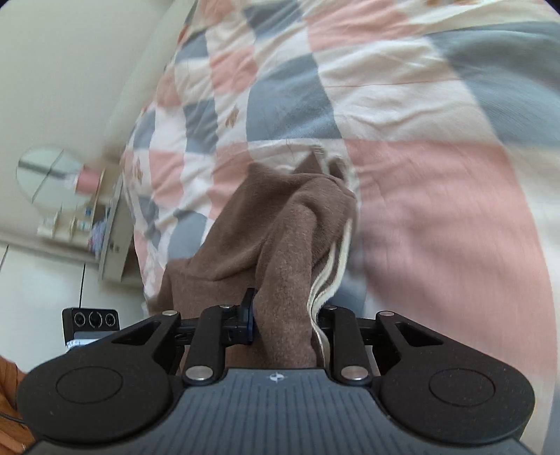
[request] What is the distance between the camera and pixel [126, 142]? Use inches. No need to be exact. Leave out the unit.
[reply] 39
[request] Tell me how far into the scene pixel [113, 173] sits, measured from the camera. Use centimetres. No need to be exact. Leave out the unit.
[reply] 122
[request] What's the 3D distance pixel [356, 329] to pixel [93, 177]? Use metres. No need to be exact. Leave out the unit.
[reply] 1.51
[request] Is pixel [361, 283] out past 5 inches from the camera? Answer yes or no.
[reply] yes
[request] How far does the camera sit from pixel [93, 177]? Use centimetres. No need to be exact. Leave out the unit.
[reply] 113
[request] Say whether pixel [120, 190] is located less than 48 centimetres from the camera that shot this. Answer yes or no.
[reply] no
